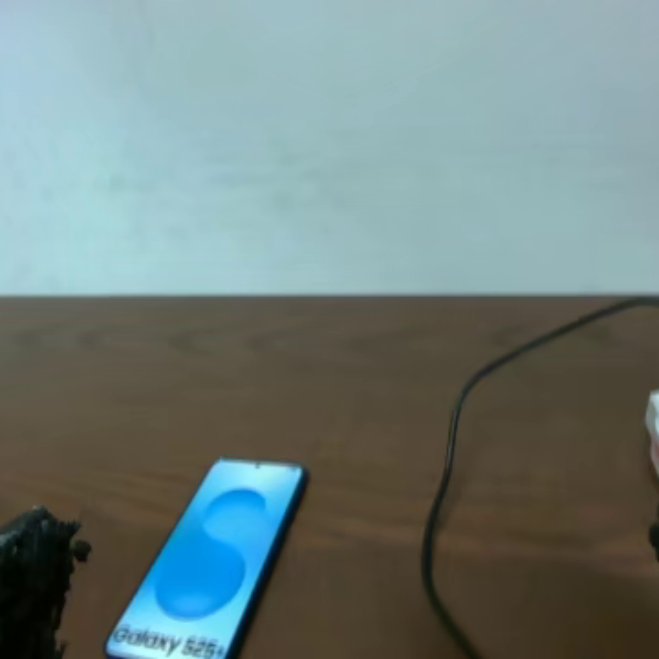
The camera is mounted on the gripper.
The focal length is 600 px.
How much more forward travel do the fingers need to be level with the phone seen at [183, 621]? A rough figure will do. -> 16 cm
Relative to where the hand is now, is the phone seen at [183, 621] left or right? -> Left
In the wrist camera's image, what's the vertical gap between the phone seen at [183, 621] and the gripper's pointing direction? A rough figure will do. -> 22 cm down
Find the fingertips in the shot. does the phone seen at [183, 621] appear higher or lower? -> Lower
